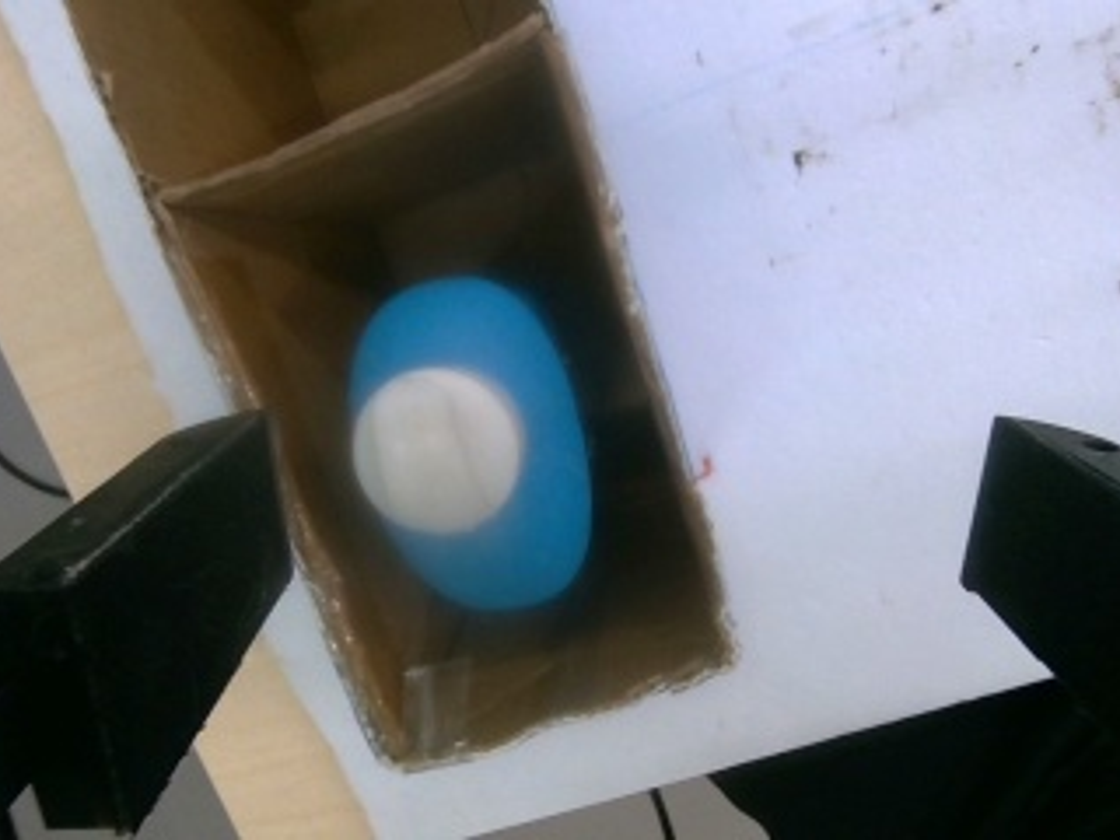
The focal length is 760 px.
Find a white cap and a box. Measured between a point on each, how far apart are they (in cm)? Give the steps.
White cap: at (439, 428), depth ≈ 14.1 cm
Box: at (355, 138), depth ≈ 17.7 cm
Difference across the image ≈ 7.2 cm
Depth difference = 17.7 - 14.1 = 3.6 cm
Straight-line distance = √(difference across the image² + depth difference²) = √(7.2² + 3.6²) = 8.0 cm
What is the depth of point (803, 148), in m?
0.31
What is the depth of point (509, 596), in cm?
18.1
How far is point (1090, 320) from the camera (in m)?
0.31
